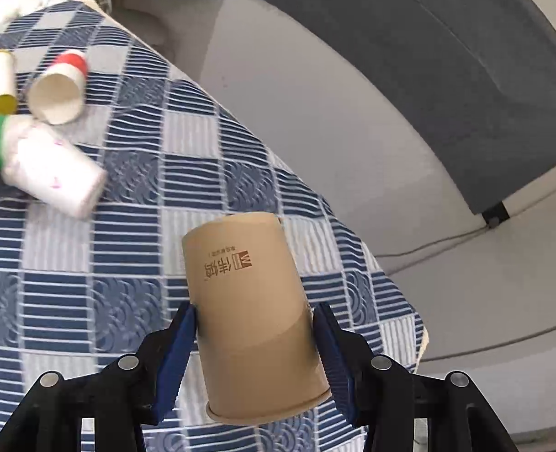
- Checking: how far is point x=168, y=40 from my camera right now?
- 102.0 centimeters
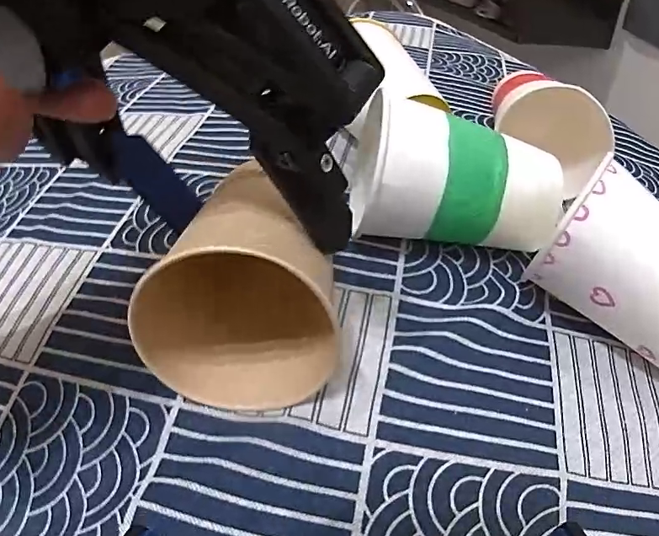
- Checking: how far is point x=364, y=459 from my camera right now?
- 16.7 centimeters
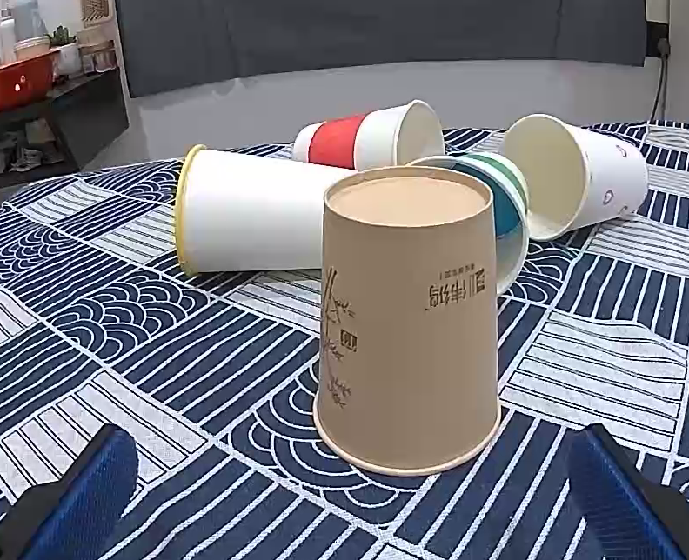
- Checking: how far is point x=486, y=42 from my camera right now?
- 100.5 centimeters
